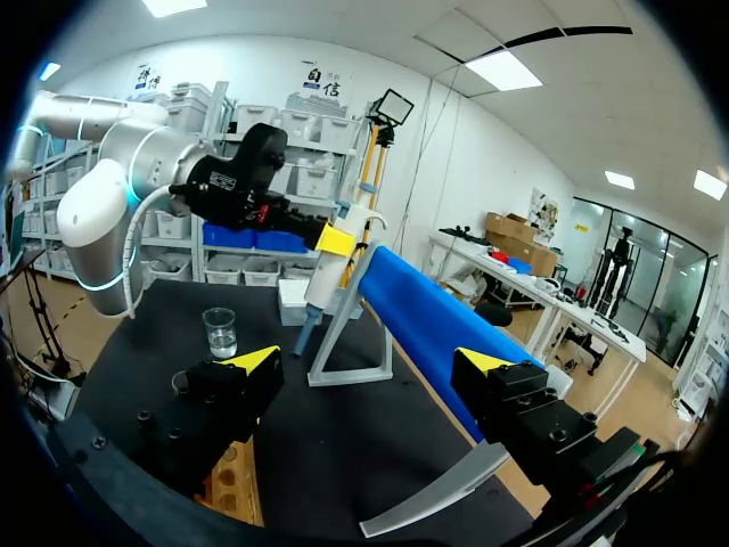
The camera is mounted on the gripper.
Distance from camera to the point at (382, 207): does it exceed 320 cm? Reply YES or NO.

NO.

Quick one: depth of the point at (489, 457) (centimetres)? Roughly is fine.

10 cm.

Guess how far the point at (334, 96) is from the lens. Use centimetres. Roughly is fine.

190 cm.

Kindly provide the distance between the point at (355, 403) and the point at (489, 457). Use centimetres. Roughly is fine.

31 cm.

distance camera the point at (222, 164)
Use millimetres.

189 mm.

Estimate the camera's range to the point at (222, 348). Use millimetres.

374 mm.

